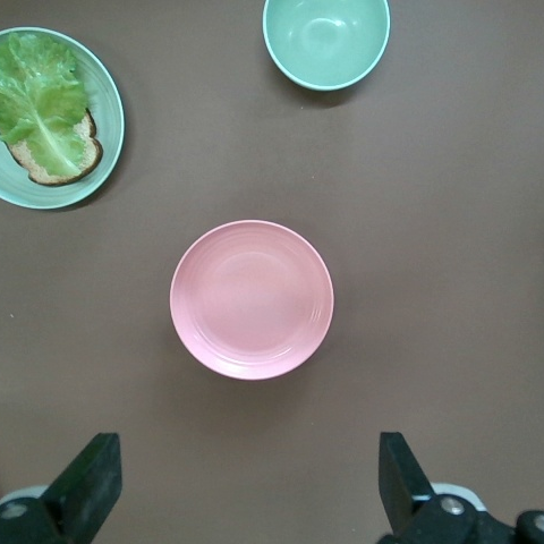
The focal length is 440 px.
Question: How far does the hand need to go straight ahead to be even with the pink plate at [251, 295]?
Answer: 392 mm

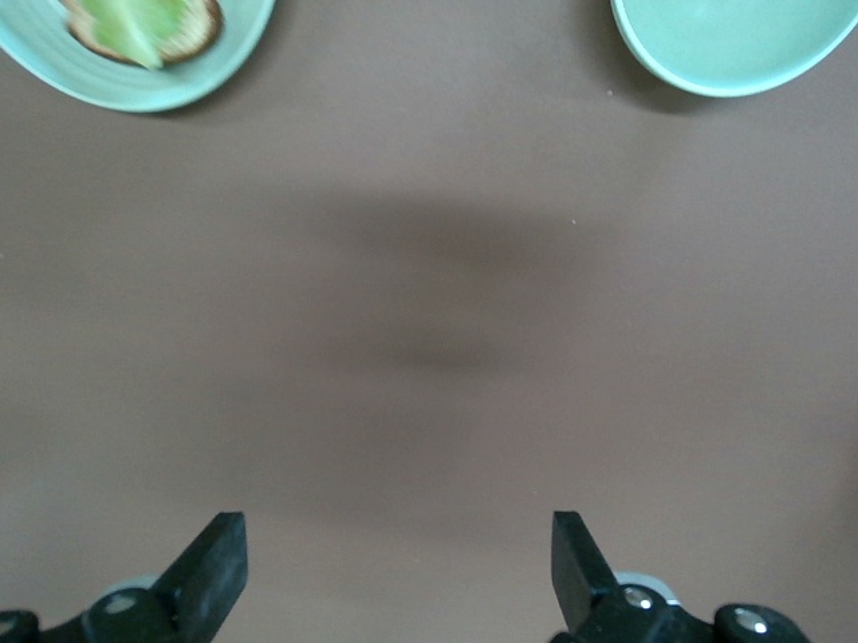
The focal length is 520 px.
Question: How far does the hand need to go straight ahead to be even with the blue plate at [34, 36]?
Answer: 172 mm

